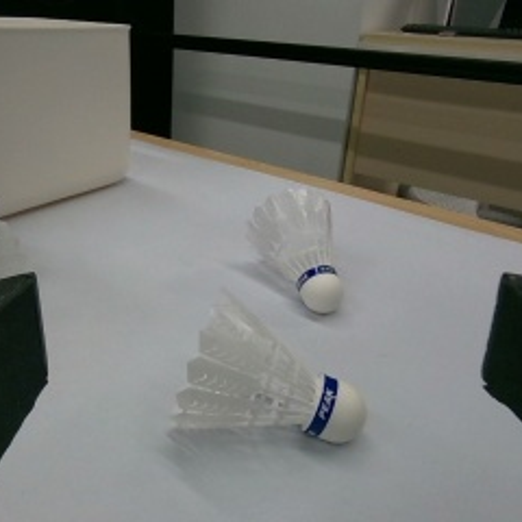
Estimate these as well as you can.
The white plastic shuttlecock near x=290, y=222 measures 4.6 centimetres across.
